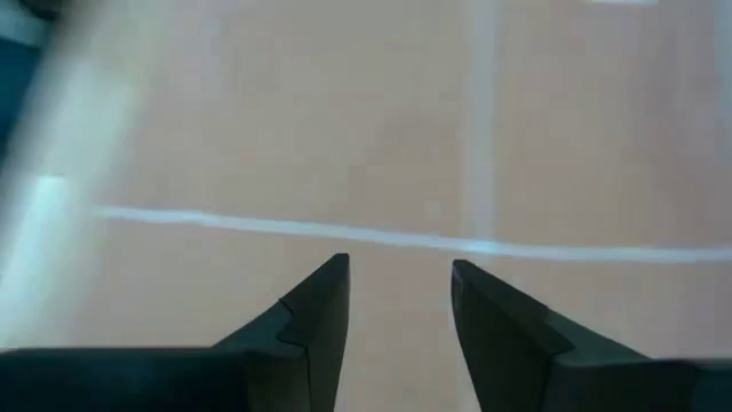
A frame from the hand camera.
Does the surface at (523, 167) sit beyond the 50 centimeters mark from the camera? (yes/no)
no
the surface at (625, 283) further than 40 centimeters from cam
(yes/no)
no
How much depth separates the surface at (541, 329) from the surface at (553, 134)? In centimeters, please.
16.1 centimeters
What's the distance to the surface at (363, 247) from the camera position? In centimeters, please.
20.8 centimeters
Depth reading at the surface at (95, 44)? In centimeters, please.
24.0 centimeters
